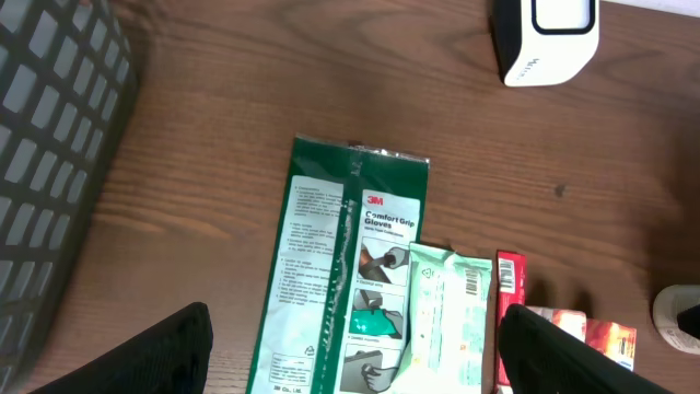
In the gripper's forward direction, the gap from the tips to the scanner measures 32.0cm.
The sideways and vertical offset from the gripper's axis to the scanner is 19.9cm right and 4.9cm up.
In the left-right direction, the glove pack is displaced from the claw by 1.1cm left.
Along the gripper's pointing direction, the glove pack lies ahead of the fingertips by 18.8cm.
